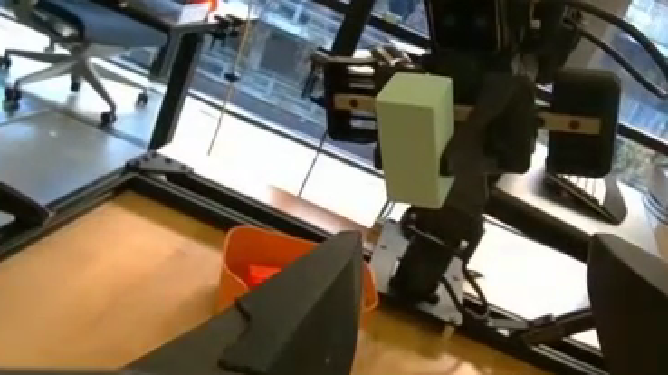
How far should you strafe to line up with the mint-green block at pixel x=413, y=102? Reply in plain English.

Measured left/right from the fingertips, the mint-green block at pixel x=413, y=102 sits 1.2 centimeters to the left.

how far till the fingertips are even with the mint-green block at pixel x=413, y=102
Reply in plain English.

Looking down the gripper's axis, the fingertips are behind the mint-green block at pixel x=413, y=102 by 18.4 centimeters.

